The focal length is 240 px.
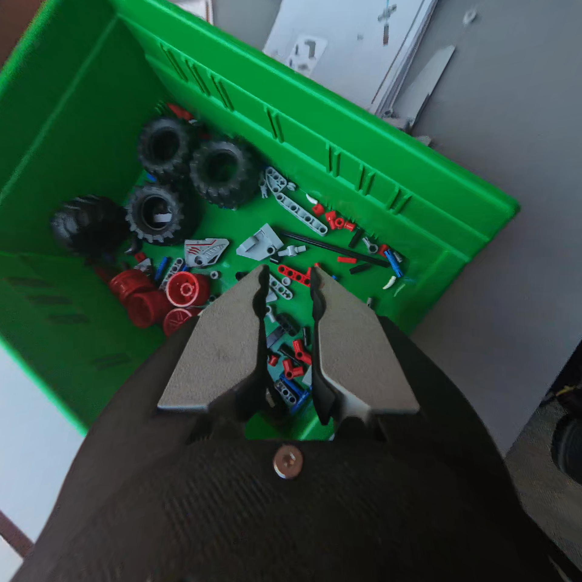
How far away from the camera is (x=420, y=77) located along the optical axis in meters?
0.20

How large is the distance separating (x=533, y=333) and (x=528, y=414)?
61mm

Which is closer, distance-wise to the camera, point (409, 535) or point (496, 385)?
point (409, 535)

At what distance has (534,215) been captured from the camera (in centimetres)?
18.7

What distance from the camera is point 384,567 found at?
3.8cm

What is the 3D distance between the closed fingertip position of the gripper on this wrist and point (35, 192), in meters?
0.21

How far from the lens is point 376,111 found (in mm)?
201

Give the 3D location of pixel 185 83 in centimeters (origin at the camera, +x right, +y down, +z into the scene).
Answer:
(-8.1, -16.0, 18.8)

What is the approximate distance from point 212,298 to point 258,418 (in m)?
0.11

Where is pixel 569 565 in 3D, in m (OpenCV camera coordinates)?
(0.538, 0.531, 0.473)

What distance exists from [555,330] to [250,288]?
229mm

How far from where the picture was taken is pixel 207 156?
200mm

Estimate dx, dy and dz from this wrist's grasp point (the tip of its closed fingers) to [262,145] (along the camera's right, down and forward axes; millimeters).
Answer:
(-22, -99, 40)

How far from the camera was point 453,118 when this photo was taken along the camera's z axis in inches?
7.90

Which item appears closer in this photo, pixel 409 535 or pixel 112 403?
pixel 409 535

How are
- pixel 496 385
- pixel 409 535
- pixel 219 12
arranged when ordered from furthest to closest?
pixel 219 12 → pixel 496 385 → pixel 409 535

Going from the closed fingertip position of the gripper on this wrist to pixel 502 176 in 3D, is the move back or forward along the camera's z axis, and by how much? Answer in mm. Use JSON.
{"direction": "forward", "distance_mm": 40}

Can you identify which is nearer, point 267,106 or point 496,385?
point 267,106

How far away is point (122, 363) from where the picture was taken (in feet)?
0.57

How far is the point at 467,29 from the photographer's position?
0.20 m

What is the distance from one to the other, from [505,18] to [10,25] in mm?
522

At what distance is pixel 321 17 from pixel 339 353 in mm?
299

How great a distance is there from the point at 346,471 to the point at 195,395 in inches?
1.65

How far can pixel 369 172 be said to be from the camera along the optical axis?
0.453ft

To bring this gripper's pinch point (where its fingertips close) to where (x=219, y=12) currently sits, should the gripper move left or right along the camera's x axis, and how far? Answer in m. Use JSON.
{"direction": "left", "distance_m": 0.071}

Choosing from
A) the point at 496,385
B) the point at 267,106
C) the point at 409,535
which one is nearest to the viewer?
the point at 409,535

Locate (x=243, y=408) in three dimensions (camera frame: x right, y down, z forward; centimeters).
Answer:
(-1.4, 3.4, 7.1)
